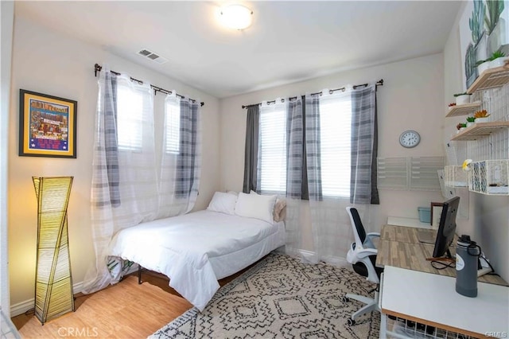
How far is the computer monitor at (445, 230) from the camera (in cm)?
140.8
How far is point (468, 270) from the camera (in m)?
1.057
